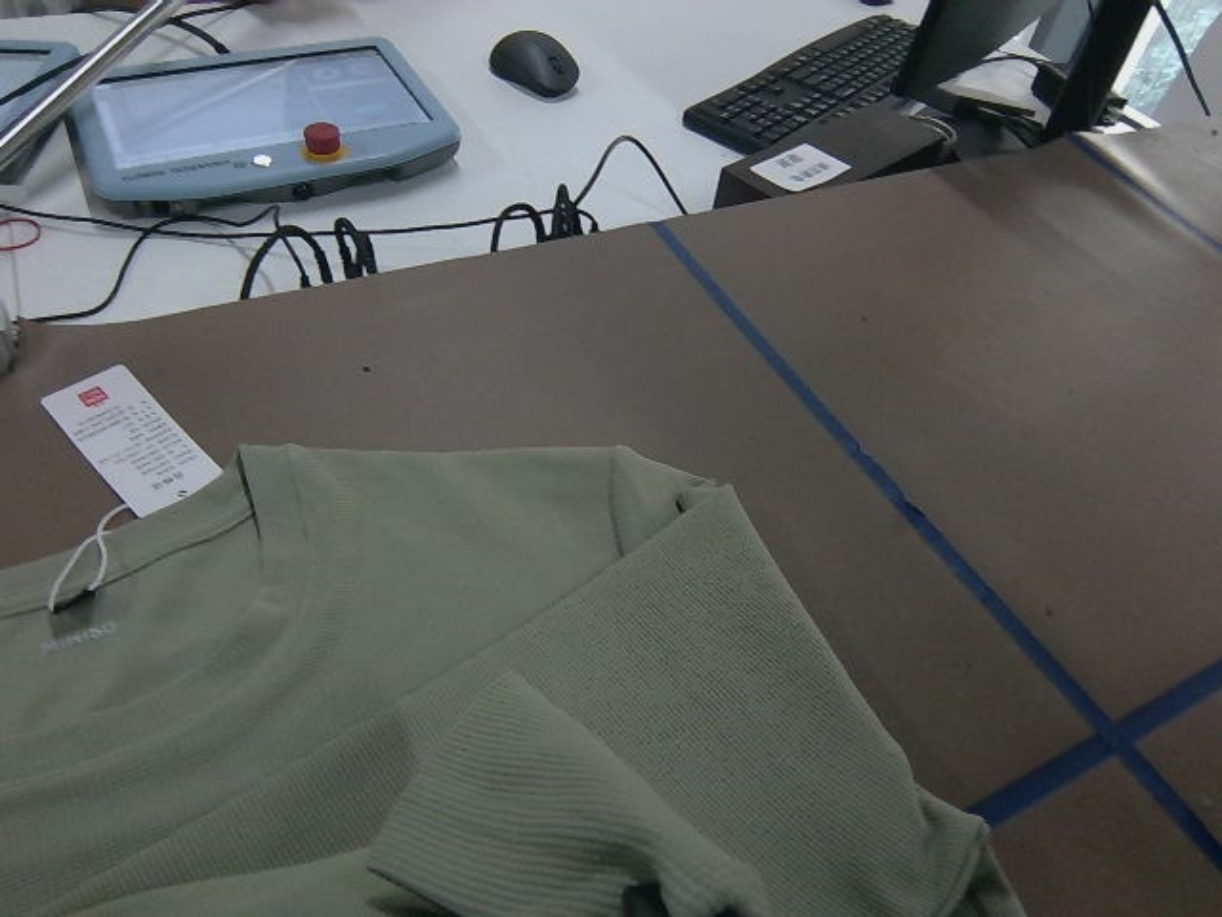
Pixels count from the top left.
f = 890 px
**Could a parallel gripper set to 6.7 cm close around the tag? Format: JSON**
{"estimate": true}

